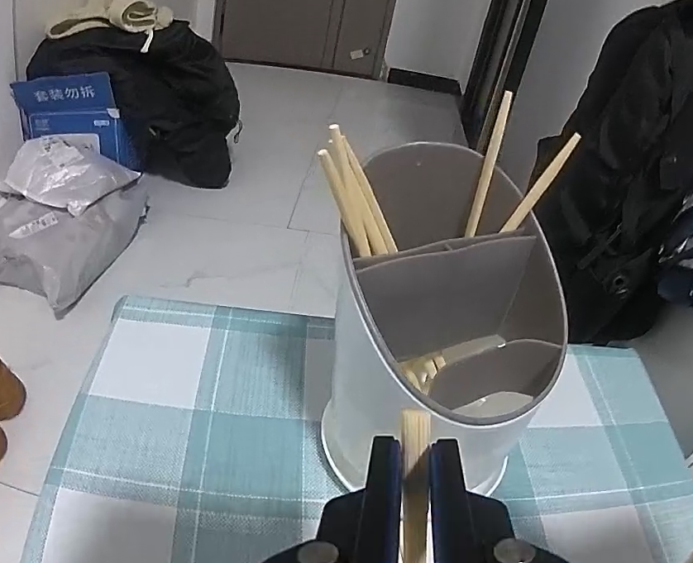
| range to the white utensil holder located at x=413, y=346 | 25 centimetres |
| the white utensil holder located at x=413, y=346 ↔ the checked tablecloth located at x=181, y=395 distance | 16 centimetres |
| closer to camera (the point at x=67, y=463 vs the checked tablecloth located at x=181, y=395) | the point at x=67, y=463 |
